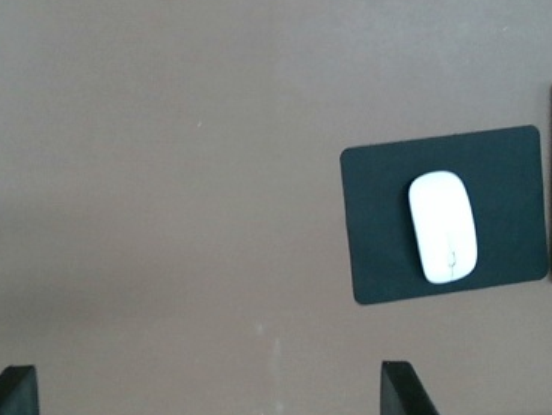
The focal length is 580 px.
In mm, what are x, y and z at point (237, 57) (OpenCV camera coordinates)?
(-37, -143, 543)

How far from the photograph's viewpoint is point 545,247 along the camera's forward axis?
617 millimetres

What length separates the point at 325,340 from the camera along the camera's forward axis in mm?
607

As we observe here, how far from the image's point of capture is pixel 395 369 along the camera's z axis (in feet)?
0.486

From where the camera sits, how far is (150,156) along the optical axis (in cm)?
55.0

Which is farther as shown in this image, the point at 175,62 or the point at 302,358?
the point at 302,358

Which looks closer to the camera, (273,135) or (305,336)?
(273,135)

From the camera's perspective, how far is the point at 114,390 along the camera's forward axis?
0.590 metres

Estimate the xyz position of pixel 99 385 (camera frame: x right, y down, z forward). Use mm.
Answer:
(-177, 177, 587)

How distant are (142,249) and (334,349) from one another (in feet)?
0.721

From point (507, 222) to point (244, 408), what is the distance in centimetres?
32.9

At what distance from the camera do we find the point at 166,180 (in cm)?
55.7

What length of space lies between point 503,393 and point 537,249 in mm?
158

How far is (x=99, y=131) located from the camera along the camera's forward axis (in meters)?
0.540

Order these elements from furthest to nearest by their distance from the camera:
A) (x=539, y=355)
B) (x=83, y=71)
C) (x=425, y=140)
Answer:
1. (x=539, y=355)
2. (x=425, y=140)
3. (x=83, y=71)

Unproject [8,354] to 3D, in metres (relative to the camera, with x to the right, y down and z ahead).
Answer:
(-0.264, 0.144, 0.570)

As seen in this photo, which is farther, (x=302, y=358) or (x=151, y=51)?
(x=302, y=358)

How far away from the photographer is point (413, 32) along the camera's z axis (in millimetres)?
558

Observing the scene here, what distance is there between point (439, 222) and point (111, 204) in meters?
0.320

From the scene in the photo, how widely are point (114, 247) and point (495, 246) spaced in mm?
385

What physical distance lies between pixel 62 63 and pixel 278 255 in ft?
0.914

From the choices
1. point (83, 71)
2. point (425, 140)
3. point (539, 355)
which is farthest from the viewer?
point (539, 355)

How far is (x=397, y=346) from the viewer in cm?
61.8
